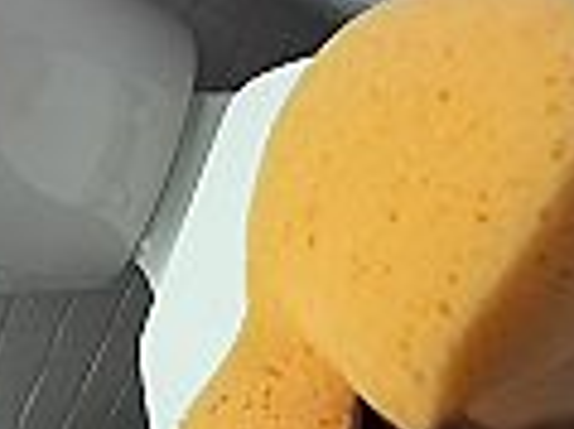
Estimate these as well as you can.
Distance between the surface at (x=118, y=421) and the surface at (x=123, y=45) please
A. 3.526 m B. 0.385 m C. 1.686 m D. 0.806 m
D

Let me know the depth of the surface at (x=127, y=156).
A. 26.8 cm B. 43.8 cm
B

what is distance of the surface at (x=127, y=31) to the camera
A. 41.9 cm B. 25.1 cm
A

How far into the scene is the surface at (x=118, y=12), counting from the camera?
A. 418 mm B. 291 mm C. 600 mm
A

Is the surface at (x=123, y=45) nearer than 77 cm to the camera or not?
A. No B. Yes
B

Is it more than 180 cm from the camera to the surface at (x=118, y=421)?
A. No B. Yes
A

